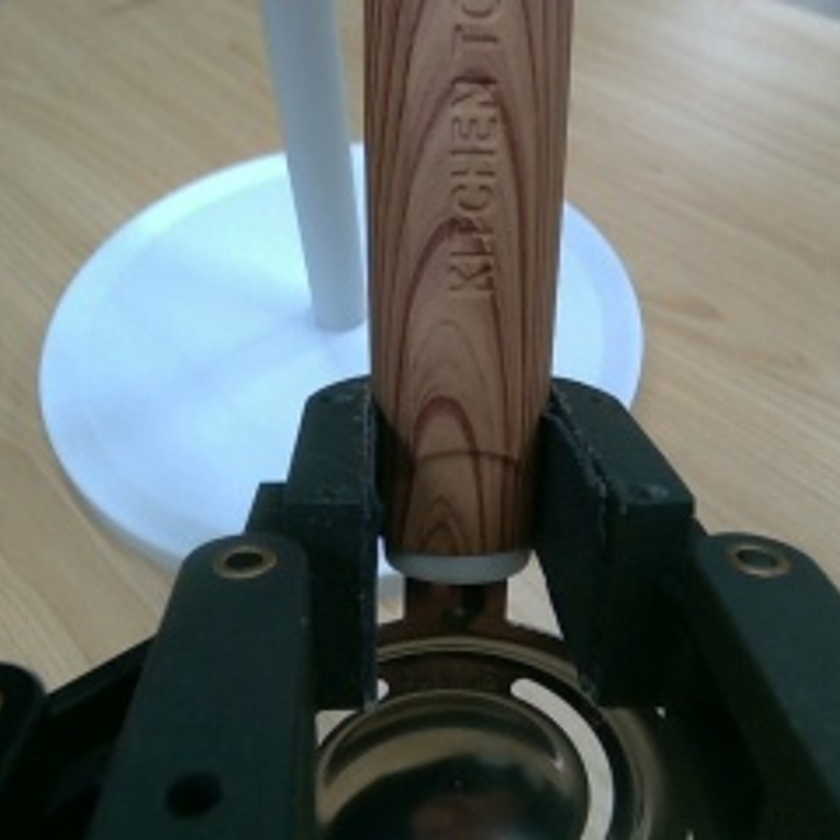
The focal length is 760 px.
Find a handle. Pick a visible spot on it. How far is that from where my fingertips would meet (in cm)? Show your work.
Where the fingertips would meet: pixel (471, 464), depth ≈ 11.2 cm
Handle: pixel (467, 264), depth ≈ 9.0 cm
Ahead = object depth - fingertip depth = 9.0 - 11.2 = -2.2 cm
Right of the fingertips ≈ -0.2 cm
Down from the fingertips ≈ -2.5 cm
Distance = √(ahead² + right² + down²) = √((-2.2)² + (-0.2)² + (-2.5)²) = 3.3 cm
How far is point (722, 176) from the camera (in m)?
0.329
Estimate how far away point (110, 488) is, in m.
0.227
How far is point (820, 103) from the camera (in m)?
0.363
